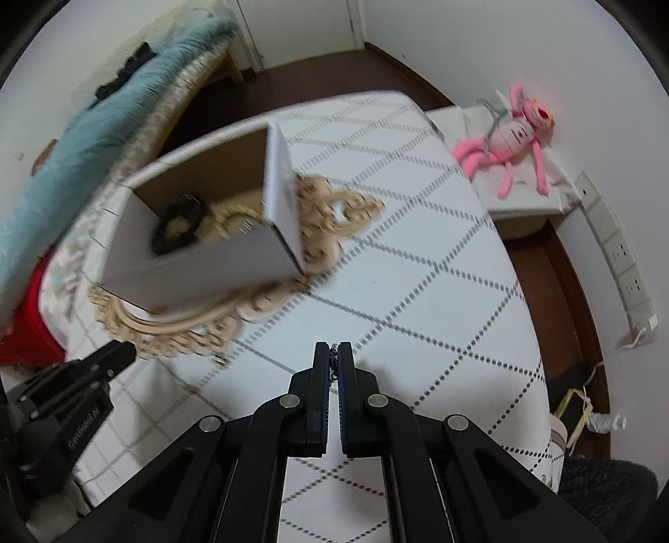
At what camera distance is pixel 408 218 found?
208 mm

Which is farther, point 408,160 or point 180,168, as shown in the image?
point 408,160

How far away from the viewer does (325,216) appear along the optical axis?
0.728 ft

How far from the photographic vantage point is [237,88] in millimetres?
1424

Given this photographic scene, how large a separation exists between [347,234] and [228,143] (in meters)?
0.139

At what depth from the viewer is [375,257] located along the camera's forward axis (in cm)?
19.9

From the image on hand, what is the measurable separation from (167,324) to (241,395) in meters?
0.105

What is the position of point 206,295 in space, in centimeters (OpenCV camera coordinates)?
(-11.0, 1.0, 20.6)

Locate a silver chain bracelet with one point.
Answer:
[333,362]

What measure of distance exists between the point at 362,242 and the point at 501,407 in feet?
0.549

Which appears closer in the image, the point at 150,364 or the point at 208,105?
the point at 150,364

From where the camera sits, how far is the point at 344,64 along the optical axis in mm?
1318

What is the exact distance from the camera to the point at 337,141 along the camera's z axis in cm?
26.4

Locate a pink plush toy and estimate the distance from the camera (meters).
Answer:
(510, 138), 0.467 meters

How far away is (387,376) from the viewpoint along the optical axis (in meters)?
0.162

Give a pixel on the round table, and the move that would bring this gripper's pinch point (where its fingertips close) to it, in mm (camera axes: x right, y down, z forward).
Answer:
[418,272], offset (64, -45, 59)

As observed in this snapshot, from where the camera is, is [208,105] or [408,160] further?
[208,105]

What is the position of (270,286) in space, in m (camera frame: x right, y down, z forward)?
(-0.050, 0.002, 0.203)

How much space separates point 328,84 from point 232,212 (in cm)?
145.9

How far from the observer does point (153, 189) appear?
0.698ft
